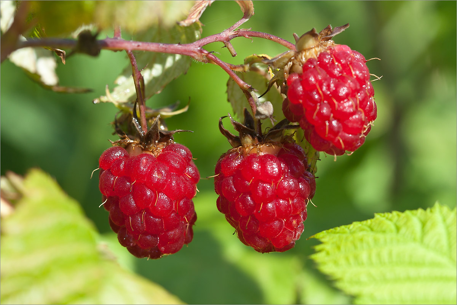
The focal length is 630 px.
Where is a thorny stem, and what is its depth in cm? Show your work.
Pixel: (168, 49)
Endpoints: (1, 52), (294, 49)
Size in the image = sqrt((294 - 1)^2 + (52 - 49)^2) = 293 px
True size: about 5.1 cm
Depth = focal length * true size / size in the image = 630 * 5.1 / 293 = 11.0 cm
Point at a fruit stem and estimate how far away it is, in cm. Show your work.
Pixel: (139, 91)
Endpoints: (119, 29), (145, 134)
Size in the image = sqrt((145 - 119)^2 + (134 - 29)^2) = 108 px
True size: about 2.0 cm
Depth = focal length * true size / size in the image = 630 * 2.0 / 108 = 11.7 cm
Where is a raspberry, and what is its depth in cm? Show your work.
Pixel: (149, 195)
Endpoints: (138, 142), (160, 257)
Size in the image = sqrt((160 - 138)^2 + (257 - 142)^2) = 117 px
True size: about 2.2 cm
Depth = focal length * true size / size in the image = 630 * 2.2 / 117 = 11.8 cm
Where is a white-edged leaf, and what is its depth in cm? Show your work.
Pixel: (153, 65)
Endpoints: (113, 102), (199, 26)
Size in the image = sqrt((199 - 113)^2 + (102 - 26)^2) = 115 px
True size: about 2.6 cm
Depth = focal length * true size / size in the image = 630 * 2.6 / 115 = 14.2 cm
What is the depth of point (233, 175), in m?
0.114
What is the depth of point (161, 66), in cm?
14.1
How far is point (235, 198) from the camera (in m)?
0.114
